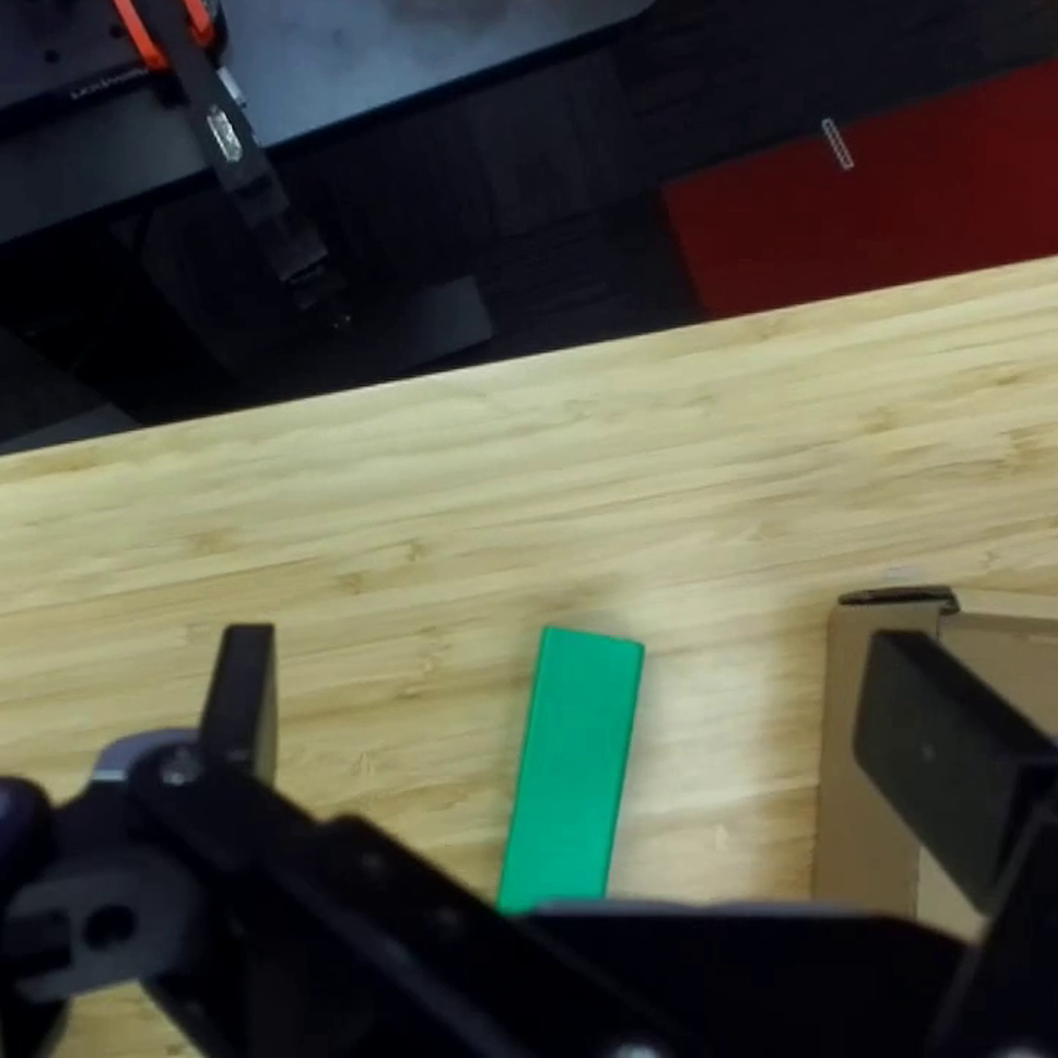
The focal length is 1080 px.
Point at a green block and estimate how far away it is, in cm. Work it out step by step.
Position in the image: (587, 681)
Endpoints: (520, 768), (622, 785)
Size in the image = √((622 − 520)² + (785 − 768)²) = 103 px
Real size ≈ 2.9 cm
Distance from the camera = focal length × real size ÷ size in the image = 1080 × 2.9 ÷ 103 = 30.4 cm
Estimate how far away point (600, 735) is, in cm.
30.8
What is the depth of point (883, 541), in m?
0.323
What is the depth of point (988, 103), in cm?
113.0
